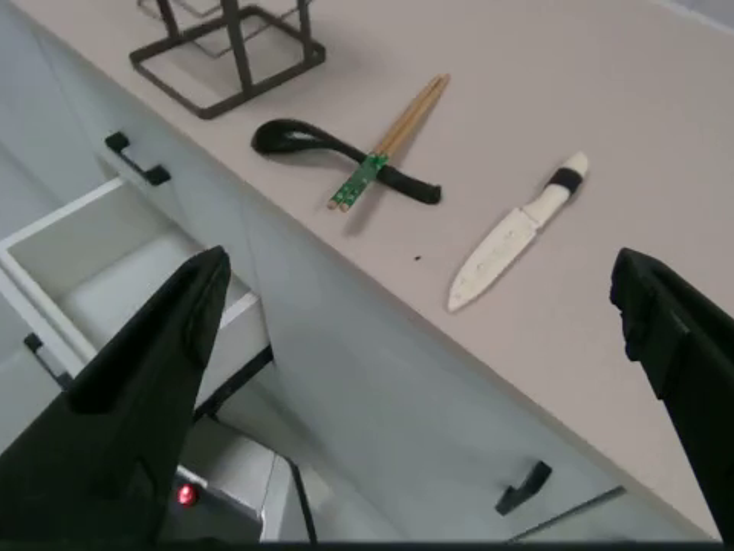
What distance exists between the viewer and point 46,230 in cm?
71.9

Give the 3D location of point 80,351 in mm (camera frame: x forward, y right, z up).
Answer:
(604, -341, -91)

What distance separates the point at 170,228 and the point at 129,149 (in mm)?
283

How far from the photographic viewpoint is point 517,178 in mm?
424

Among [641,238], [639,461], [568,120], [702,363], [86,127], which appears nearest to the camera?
[702,363]

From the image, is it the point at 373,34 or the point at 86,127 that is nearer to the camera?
the point at 373,34

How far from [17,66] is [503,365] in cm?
82.2

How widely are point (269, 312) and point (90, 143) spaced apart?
1.224 feet

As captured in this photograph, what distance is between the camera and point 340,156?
0.42 m

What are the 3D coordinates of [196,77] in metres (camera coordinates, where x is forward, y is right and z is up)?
(0.471, -0.160, 0.186)

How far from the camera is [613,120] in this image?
483 millimetres

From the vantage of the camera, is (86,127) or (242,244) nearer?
(242,244)

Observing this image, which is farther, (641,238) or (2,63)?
(2,63)

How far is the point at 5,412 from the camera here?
3.524 feet

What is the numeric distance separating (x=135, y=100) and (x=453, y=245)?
0.32 meters

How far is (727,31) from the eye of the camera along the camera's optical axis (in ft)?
2.01

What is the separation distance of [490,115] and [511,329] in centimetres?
23.4

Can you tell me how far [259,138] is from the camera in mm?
414

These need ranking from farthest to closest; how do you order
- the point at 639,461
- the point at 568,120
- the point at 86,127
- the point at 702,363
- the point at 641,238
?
1. the point at 86,127
2. the point at 568,120
3. the point at 641,238
4. the point at 639,461
5. the point at 702,363

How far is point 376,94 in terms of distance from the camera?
0.48 m

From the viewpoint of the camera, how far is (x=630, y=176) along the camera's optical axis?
435 millimetres

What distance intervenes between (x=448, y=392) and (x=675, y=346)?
0.33 m

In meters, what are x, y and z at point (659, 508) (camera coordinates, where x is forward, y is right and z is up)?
(0.289, 0.176, -0.141)
